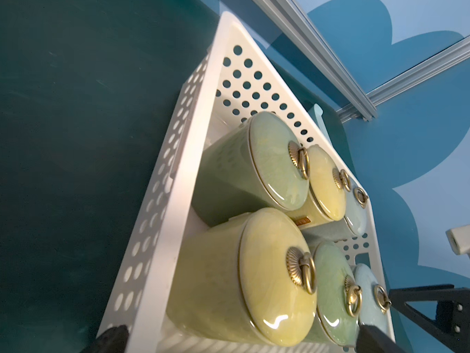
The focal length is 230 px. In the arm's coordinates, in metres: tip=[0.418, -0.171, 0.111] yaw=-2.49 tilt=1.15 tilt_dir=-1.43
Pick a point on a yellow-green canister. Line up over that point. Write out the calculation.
Yellow-green canister: pixel (242, 290)
Going straight down, the gripper lands at: (140, 327)
Offset right in the picture ≈ 0.020 m
Offset up in the picture ≈ 0.018 m
Picture right, in the arm's axes = (cos(yaw), sin(yaw)) = (cos(-2.49), sin(-2.49)) = (-0.795, -0.606)
Picture up, in the arm's axes = (-sin(yaw), cos(yaw)) = (0.606, -0.795)
Move = offset right × picture right + offset up × picture up = 0.020 × (-0.795, -0.606) + 0.018 × (0.606, -0.795) = (-0.005, -0.026) m
Goal = tip + move = (0.418, -0.171) + (-0.005, -0.026) = (0.413, -0.197) m
Distance to move = √((-0.005)² + (-0.026)²) = 0.026 m
Lined up before the move (within 0.02 m)? 0.026 ≥ 0.02, so no
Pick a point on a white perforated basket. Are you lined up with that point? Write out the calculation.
White perforated basket: pixel (236, 86)
Going straight down, the gripper lands at: (140, 327)
Offset right in the picture ≈ 0.040 m
Offset up in the picture ≈ 0.207 m
Picture right, in the arm's axes = (cos(yaw), sin(yaw)) = (cos(-2.49), sin(-2.49)) = (-0.795, -0.606)
Picture up, in the arm's axes = (-sin(yaw), cos(yaw)) = (0.606, -0.795)
Move = offset right × picture right + offset up × picture up = 0.040 × (-0.795, -0.606) + 0.207 × (0.606, -0.795) = (0.094, -0.189) m
Goal = tip + move = (0.418, -0.171) + (0.094, -0.189) = (0.512, -0.360) m
Distance to move = √(0.094² + (-0.189)²) = 0.211 m
Lined up (within 0.02 m)? 0.211 ≥ 0.02, so no
